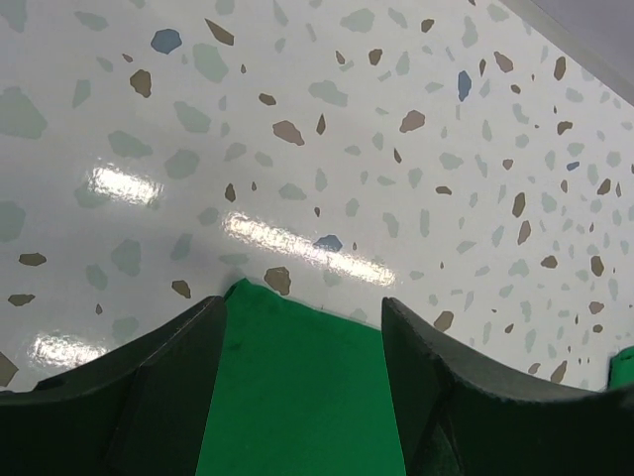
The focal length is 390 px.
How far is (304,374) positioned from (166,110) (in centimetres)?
17.4

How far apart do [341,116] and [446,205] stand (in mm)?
100

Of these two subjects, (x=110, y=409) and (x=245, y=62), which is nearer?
(x=110, y=409)

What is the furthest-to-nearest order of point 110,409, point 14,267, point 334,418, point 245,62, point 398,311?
point 334,418
point 245,62
point 14,267
point 398,311
point 110,409

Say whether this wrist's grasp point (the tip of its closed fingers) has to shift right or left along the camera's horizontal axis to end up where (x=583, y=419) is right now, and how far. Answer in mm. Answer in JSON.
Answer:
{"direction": "right", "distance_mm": 37}

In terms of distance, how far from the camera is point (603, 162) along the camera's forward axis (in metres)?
0.341

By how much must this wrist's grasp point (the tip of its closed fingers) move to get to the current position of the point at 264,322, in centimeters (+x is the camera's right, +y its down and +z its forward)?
(-2.7, 2.4, 8.3)

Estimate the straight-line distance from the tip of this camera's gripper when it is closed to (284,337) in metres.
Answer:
0.096

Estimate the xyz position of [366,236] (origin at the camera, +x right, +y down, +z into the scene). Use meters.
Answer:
(0.028, -0.003, 0.255)

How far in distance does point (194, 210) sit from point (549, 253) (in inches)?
11.15

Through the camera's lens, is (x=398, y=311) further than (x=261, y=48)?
No

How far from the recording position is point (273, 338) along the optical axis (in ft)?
0.768

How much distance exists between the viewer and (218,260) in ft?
0.725

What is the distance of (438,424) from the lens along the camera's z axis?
0.080 metres

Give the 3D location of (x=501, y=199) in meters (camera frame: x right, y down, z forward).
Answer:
(0.138, -0.032, 0.298)

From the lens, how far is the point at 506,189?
11.76 inches

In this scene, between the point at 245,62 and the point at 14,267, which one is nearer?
the point at 14,267

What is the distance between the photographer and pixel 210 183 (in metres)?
0.217

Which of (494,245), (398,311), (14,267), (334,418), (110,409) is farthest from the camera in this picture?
(494,245)

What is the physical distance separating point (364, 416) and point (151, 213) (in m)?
0.188

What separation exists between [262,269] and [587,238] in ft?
0.959

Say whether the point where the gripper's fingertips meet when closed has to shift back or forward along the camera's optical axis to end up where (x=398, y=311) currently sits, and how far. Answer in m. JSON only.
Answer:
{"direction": "back", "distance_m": 0.024}

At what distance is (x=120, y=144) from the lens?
199mm

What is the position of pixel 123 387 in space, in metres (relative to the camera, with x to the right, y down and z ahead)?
(-0.037, 0.027, 0.071)

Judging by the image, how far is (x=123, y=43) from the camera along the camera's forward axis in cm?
19.6

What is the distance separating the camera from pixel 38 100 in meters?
0.184

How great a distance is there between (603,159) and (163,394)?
1.301ft
